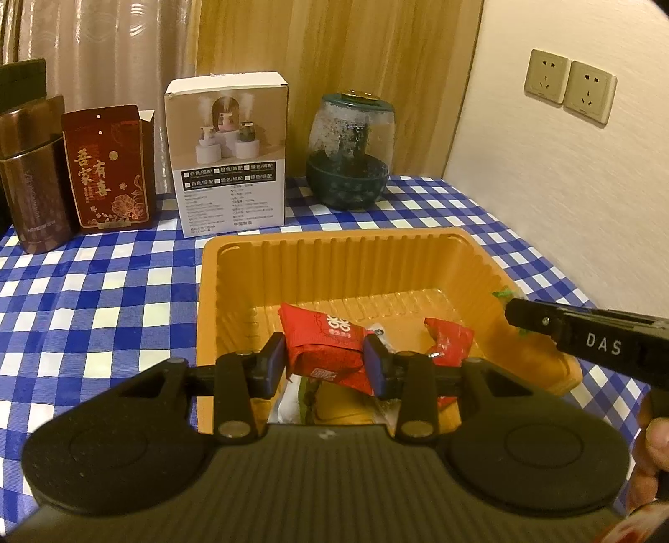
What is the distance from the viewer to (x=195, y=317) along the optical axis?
26.7cm

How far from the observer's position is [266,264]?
272mm

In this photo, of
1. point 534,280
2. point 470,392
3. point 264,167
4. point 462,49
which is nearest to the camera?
point 470,392

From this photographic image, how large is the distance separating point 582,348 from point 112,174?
44.7 centimetres

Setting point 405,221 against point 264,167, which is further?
point 405,221

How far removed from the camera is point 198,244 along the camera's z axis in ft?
1.159

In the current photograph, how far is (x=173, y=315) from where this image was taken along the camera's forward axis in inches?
10.37

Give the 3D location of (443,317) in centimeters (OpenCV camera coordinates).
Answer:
(12.1, 5.5, 30.3)

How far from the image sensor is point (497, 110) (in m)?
0.467

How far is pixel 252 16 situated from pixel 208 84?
6.36 inches

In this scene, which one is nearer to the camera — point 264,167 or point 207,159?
point 207,159

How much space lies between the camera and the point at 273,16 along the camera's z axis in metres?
0.333

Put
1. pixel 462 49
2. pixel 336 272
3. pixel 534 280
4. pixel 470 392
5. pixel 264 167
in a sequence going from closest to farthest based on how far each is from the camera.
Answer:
1. pixel 470 392
2. pixel 336 272
3. pixel 264 167
4. pixel 534 280
5. pixel 462 49

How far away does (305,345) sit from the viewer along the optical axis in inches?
5.63

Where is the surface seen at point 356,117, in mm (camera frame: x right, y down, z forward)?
(38, -187, 366)

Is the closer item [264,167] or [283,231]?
[264,167]

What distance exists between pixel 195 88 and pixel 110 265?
0.711 ft

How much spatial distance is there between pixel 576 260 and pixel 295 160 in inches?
19.30

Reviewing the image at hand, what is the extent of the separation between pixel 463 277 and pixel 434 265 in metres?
0.034

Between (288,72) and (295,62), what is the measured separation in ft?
0.062

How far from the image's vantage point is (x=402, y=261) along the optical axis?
1.015ft

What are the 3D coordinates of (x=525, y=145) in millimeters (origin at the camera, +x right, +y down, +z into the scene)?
(346, -206, 432)

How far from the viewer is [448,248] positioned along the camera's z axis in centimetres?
31.7
